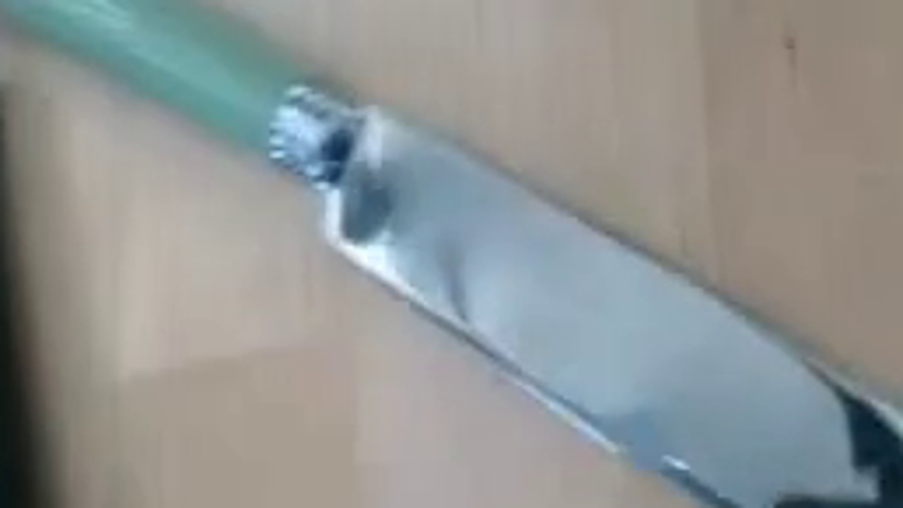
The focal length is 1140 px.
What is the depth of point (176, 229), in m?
0.165
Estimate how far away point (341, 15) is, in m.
0.153
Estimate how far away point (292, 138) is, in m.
0.146
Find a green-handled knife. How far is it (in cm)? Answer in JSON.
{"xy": [649, 362], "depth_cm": 11.9}
